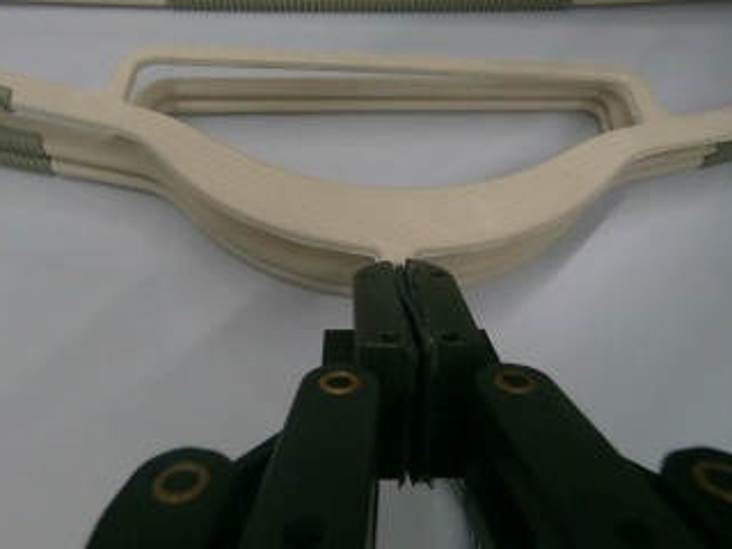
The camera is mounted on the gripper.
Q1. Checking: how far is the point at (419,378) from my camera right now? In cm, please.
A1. 7.9

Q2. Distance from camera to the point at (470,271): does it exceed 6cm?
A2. yes

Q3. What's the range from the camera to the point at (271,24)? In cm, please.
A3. 17.6

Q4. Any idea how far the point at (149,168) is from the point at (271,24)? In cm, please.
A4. 7.9

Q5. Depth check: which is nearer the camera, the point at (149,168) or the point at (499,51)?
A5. point at (149,168)

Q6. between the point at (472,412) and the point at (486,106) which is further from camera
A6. point at (486,106)

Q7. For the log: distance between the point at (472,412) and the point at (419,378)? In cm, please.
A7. 1.0

